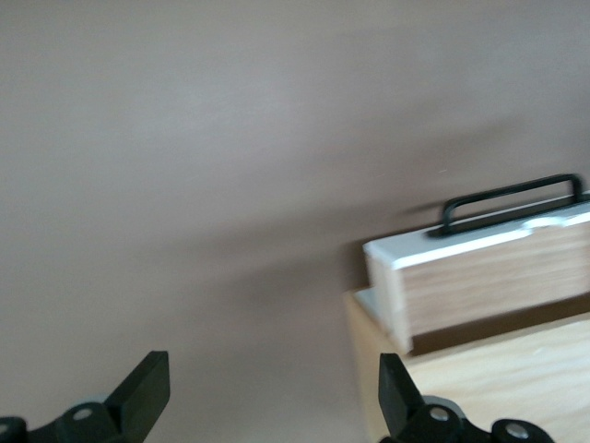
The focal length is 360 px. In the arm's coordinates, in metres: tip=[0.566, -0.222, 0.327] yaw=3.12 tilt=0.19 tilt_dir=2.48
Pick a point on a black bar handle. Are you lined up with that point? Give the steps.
Black bar handle: at (574, 179)
Going straight down, the gripper lands at: (253, 223)
Offset right in the image ≈ 0.349 m
Offset up in the image ≈ 0.059 m
Image right, in the arm's axes = (cos(yaw), sin(yaw)) = (cos(3.12), sin(3.12)) = (-1.000, 0.022)
Image up, in the arm's axes = (-sin(yaw), cos(yaw)) = (-0.022, -1.000)
Move = offset right × image right + offset up × image up = 0.349 × (-1.000, 0.022) + 0.059 × (-0.022, -1.000) = (-0.350, -0.051) m
Target = tip + move = (0.566, -0.222) + (-0.350, -0.051) = (0.216, -0.273) m
Length of the move = √((-0.350)² + (-0.051)²) = 0.354 m
Lined up (within 0.02 m)? 0.354 ≥ 0.02, so no
